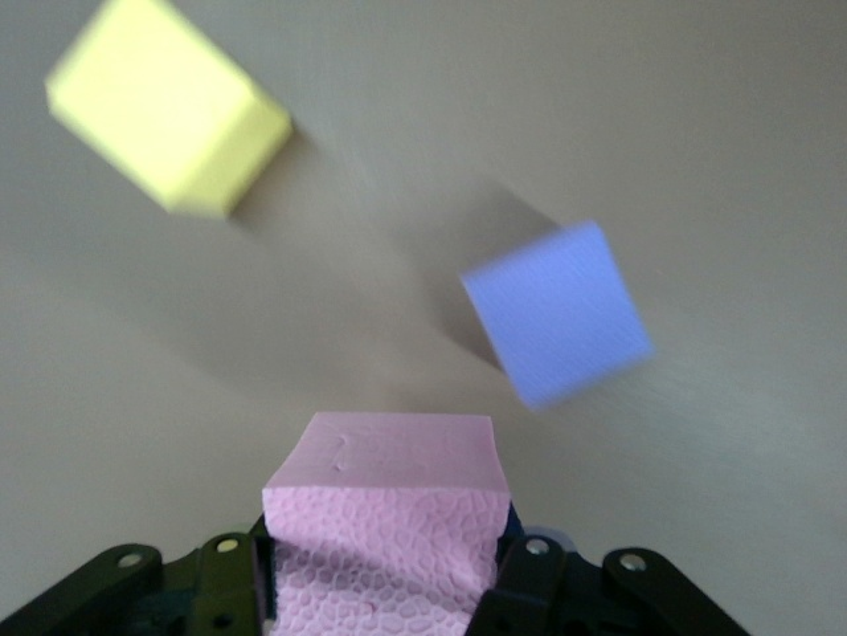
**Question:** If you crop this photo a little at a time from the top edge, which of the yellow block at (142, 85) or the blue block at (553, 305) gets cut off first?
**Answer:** the yellow block

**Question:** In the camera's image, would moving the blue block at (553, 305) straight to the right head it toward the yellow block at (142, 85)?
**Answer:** no

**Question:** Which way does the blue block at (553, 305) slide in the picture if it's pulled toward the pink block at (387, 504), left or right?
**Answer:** left

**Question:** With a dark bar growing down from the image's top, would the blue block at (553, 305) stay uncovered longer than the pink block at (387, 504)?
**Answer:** no

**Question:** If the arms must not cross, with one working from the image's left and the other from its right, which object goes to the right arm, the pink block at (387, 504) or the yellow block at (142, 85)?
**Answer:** the pink block

